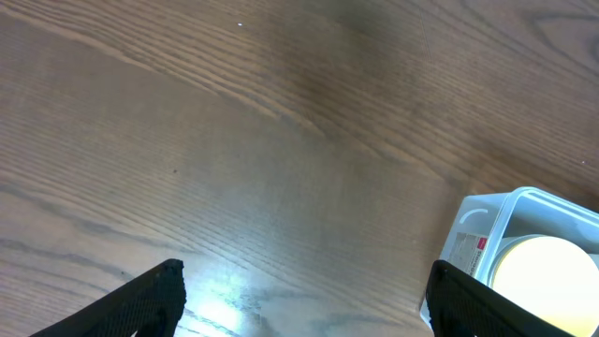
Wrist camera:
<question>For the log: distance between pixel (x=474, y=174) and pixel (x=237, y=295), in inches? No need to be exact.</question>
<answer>Roughly 13 inches.</answer>
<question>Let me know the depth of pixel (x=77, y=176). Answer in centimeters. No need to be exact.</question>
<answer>Roughly 35 centimeters.</answer>
